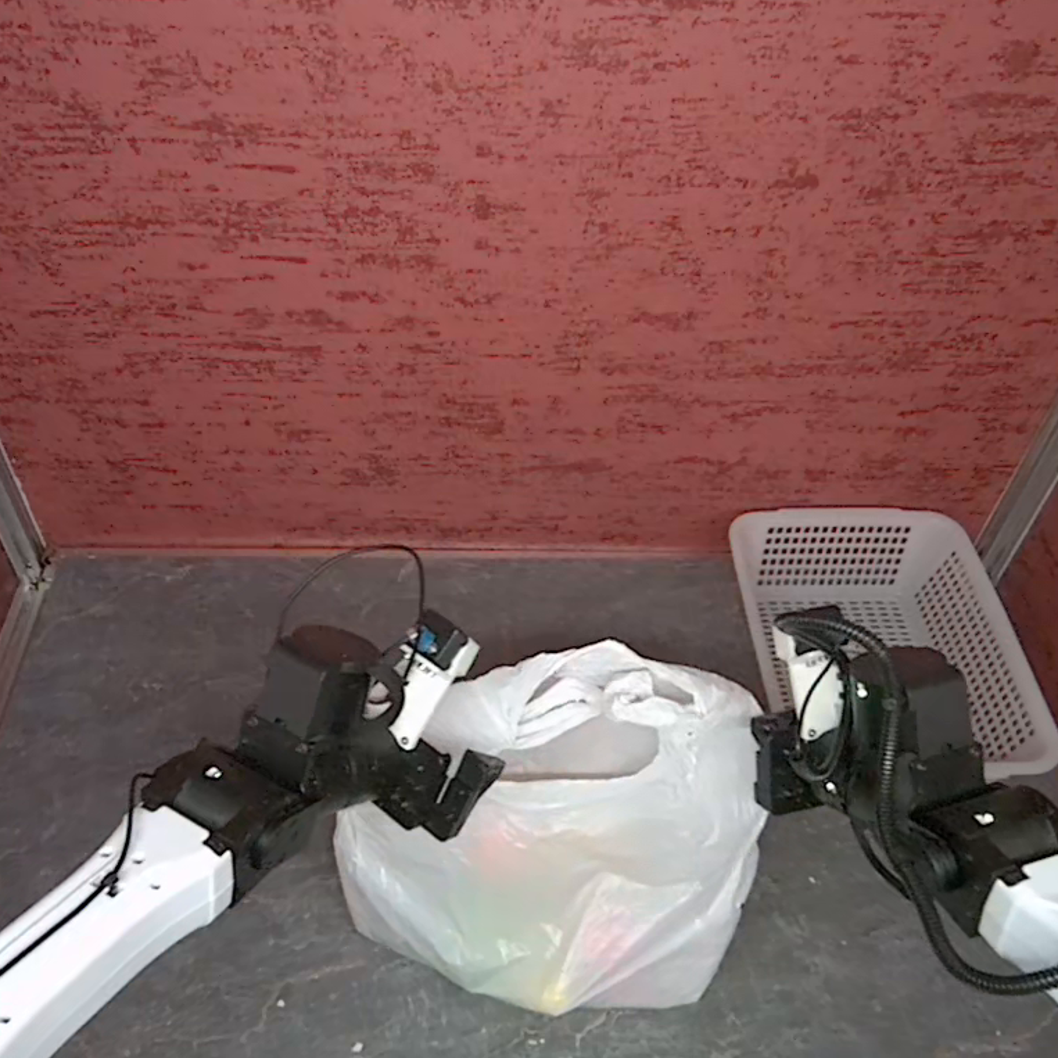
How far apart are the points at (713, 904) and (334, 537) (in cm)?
67.2
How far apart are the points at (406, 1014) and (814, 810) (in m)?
0.393
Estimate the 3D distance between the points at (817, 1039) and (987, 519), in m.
0.703
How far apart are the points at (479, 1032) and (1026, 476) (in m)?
0.878
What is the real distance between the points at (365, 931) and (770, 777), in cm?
39.1
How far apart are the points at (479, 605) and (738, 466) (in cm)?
34.3
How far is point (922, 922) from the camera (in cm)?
55.3
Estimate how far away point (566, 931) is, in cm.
84.2
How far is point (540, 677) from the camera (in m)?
0.824
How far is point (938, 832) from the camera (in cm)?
57.9
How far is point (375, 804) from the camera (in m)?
0.729
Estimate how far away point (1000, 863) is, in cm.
54.8
